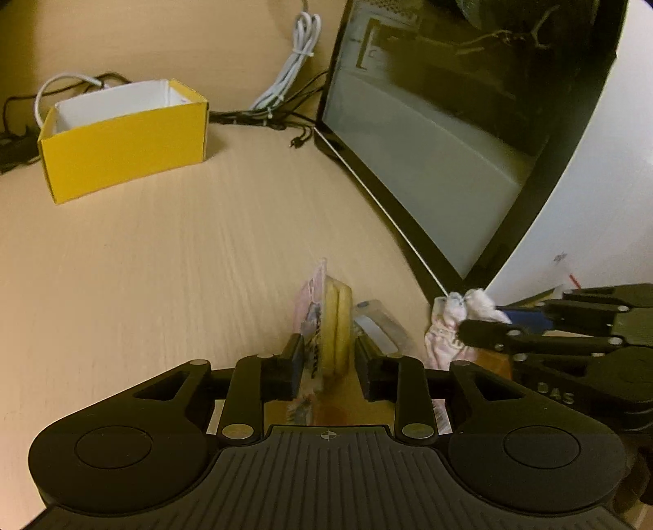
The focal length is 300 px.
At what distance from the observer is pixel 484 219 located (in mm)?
187

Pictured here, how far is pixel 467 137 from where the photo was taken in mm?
188

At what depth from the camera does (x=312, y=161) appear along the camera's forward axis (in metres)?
0.356

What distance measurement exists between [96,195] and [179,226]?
0.351ft

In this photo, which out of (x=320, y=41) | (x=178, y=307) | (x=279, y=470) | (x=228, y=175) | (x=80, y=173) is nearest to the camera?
(x=279, y=470)

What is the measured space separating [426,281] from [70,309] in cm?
26.2

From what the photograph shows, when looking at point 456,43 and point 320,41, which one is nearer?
point 456,43

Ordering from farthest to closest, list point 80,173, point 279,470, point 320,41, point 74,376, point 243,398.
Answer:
point 320,41
point 80,173
point 74,376
point 243,398
point 279,470

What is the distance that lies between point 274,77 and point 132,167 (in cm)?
25.3

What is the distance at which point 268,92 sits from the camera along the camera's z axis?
15.12 inches

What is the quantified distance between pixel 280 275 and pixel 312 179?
153 millimetres

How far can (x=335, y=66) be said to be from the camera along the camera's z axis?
1.146 feet

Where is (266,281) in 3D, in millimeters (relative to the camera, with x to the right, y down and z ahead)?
(-43, 3, 204)

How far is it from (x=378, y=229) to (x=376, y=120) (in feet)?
0.392

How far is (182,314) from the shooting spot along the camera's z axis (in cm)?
16.8

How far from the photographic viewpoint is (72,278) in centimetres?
15.8

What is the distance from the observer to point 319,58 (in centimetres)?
36.6

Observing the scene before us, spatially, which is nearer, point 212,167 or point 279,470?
point 279,470

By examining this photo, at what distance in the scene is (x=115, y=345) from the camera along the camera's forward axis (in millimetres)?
140

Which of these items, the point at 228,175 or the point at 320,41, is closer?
the point at 228,175

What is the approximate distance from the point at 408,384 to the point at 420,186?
0.659 feet

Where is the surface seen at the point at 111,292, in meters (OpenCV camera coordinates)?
(-0.142, 0.010, 0.163)

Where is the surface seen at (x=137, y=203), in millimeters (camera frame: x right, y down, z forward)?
(-171, -65, 229)
